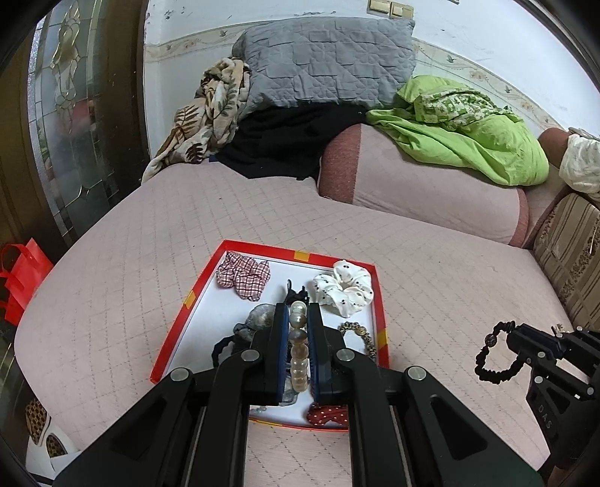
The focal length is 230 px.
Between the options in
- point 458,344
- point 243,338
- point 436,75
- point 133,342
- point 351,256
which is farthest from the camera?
point 436,75

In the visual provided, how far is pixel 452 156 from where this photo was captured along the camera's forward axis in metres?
0.51

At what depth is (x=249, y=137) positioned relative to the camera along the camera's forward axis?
64.6cm

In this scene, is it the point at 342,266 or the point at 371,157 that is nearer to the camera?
the point at 342,266

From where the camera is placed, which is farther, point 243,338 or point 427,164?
point 427,164

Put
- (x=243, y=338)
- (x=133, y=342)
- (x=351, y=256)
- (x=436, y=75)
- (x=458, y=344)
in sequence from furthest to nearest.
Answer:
(x=436, y=75) > (x=351, y=256) > (x=458, y=344) > (x=133, y=342) > (x=243, y=338)

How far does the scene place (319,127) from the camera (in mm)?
593

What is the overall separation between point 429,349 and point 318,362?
306mm

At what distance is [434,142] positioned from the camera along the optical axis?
499 mm

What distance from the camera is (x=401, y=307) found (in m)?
0.35

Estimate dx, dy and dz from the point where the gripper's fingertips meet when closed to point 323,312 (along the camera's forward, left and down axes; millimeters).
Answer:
(190, -36, 53)

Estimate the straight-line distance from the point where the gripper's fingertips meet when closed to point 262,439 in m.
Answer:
0.18

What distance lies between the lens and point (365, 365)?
0.07 metres

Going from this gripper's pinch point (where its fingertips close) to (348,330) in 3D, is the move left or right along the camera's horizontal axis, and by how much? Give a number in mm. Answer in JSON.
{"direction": "right", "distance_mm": 70}

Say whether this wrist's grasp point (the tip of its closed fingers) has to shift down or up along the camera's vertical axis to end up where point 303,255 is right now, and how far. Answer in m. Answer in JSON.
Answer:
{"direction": "up", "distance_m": 0.027}

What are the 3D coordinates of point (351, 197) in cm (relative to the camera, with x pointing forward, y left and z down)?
(62.7, -15.0, -15.1)

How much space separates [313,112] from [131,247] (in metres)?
0.61

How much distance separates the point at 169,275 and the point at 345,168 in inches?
19.97

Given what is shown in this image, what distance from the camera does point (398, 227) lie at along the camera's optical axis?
542mm

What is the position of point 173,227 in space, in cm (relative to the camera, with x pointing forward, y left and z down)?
(44.8, 27.2, -5.1)

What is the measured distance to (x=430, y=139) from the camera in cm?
50.1

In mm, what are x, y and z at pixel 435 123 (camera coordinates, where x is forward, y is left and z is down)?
(535, -423, -392)

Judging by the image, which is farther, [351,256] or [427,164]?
[427,164]

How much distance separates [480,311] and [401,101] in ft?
2.09

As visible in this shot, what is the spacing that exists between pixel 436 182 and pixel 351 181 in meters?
0.25

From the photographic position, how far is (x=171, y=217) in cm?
47.1

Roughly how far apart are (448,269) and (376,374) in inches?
18.81
